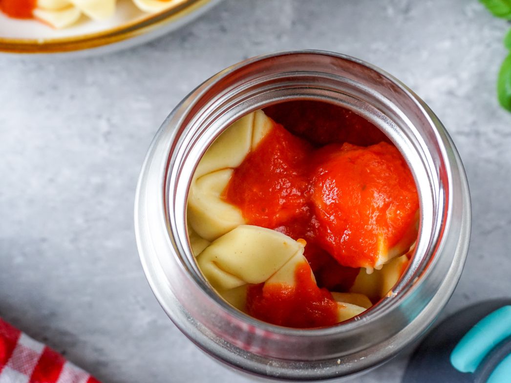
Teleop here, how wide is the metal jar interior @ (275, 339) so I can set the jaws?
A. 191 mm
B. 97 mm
B
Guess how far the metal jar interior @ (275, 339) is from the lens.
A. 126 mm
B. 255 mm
B
